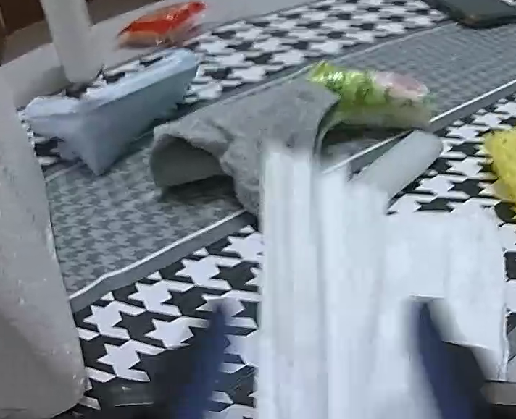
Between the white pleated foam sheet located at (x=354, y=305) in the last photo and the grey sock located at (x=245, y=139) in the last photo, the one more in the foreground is the white pleated foam sheet.
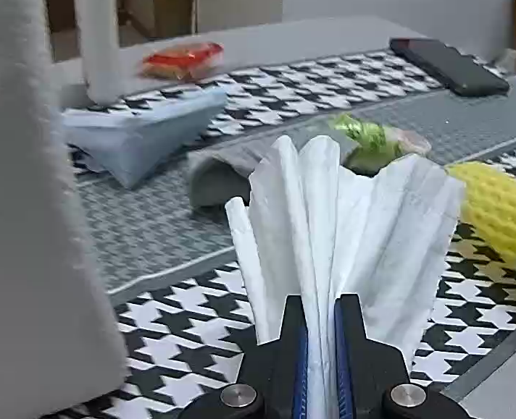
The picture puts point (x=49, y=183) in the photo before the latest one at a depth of 0.269 meters.
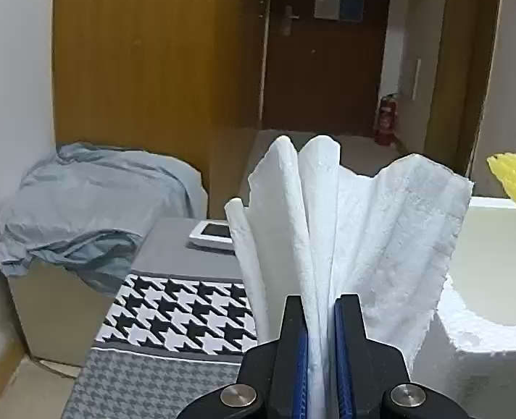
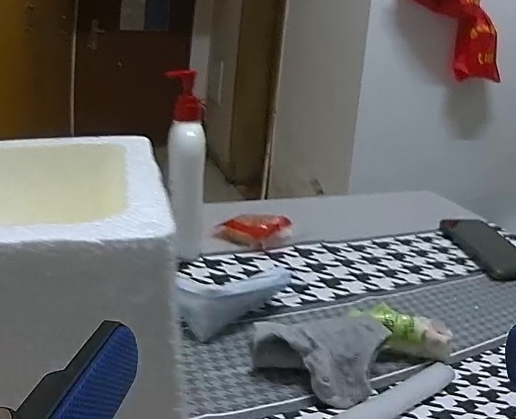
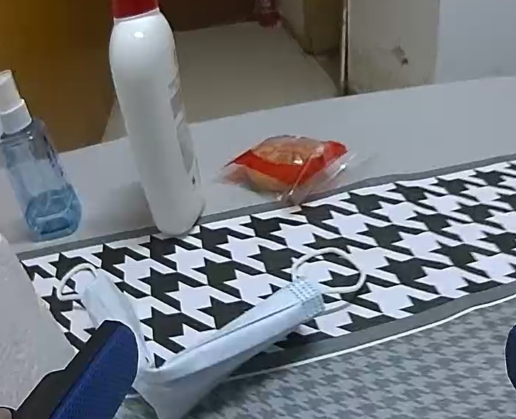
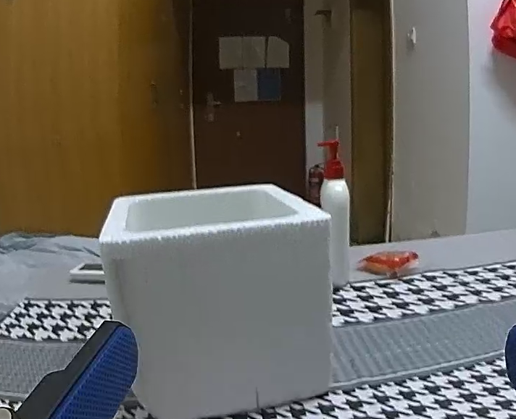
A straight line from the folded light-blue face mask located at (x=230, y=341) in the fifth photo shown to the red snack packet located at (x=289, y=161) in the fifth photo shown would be 0.172 meters long.
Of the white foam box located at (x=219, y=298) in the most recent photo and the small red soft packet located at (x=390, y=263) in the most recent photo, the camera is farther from the small red soft packet.
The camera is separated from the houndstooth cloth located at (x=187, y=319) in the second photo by 0.206 meters.
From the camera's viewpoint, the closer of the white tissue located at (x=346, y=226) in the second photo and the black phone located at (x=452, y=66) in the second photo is the white tissue.
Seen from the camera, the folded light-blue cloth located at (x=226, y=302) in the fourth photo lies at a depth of 0.354 meters.
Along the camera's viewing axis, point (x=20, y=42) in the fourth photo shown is 1.659 meters out.
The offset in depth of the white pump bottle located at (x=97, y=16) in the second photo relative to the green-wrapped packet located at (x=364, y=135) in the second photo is 0.065 meters.
